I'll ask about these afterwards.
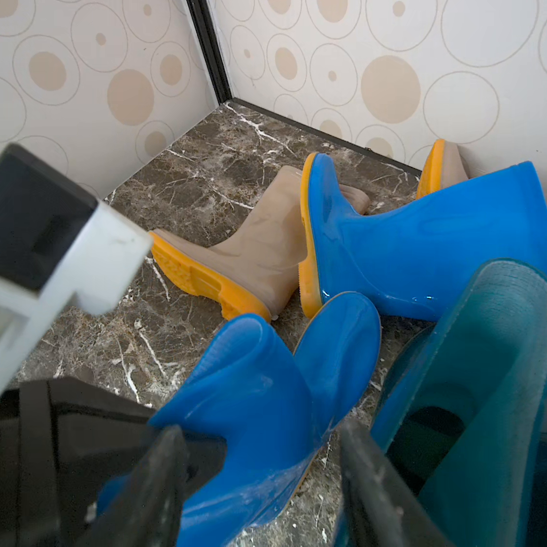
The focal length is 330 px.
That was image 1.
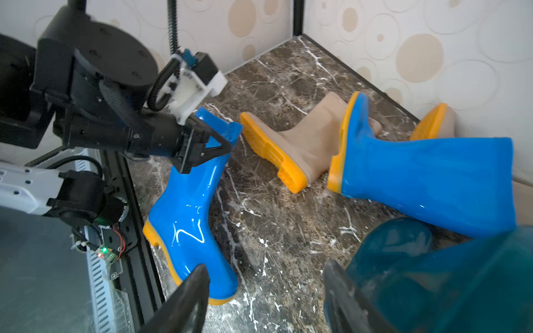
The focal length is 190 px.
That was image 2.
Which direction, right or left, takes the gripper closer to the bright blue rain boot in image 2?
left
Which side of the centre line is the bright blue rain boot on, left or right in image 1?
right
